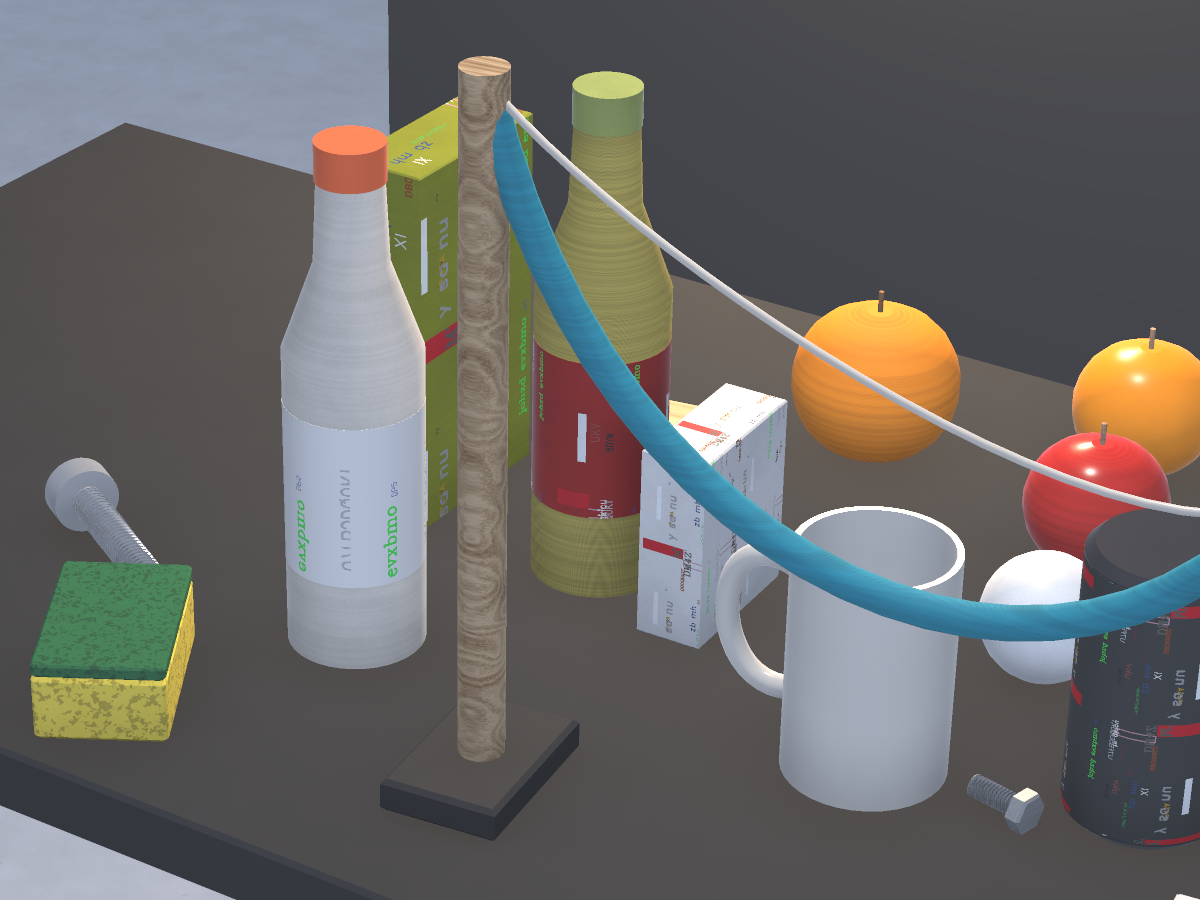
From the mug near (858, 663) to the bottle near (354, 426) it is 23 centimetres.
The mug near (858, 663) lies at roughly 135 centimetres from the camera.
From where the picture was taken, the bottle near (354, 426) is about 141 centimetres away.
